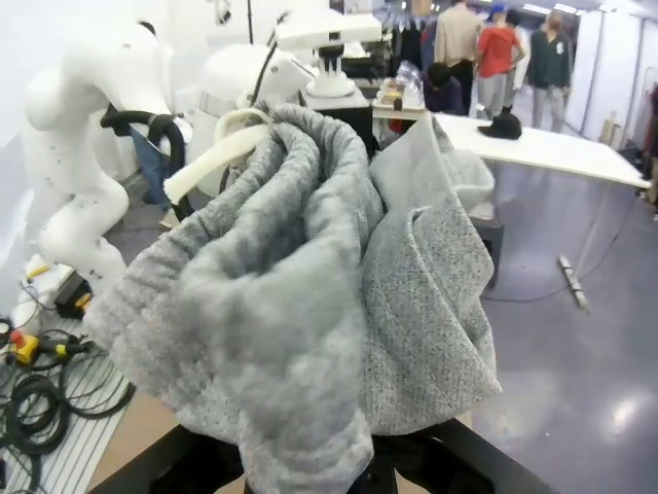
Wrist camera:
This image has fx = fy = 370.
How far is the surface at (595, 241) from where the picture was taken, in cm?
245.2 centimeters

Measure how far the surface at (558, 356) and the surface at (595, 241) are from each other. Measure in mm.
1385 millimeters

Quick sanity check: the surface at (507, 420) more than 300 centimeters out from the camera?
no

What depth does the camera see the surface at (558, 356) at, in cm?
165.7 centimeters

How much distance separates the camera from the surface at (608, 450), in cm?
117.7 centimeters

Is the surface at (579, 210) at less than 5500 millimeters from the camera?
yes

